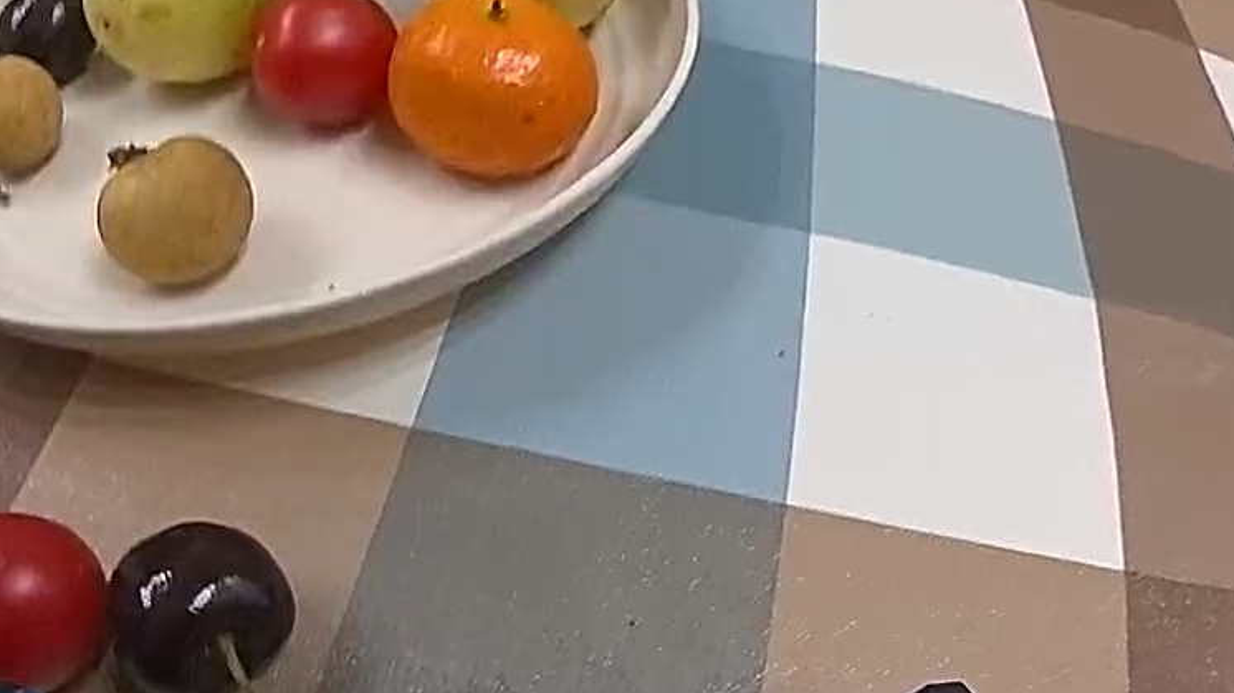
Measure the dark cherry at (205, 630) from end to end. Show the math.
Actual span ≈ 2.9 cm
Endpoints: (136, 546), (246, 680)
Apparent span = √((246 - 136)² + (680 - 546)²) = 173 px
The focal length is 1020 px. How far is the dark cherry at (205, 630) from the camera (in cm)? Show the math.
Distance = focal length × actual span / apparent span = 1020 × 2.9 / 173 = 17.1 cm
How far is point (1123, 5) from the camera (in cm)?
30.1
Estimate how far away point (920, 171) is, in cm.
24.7
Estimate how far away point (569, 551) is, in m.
0.190
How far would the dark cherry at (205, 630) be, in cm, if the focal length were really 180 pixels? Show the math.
Distance = focal length × actual span / apparent span = 180 × 2.9 / 173 = 3.0 cm
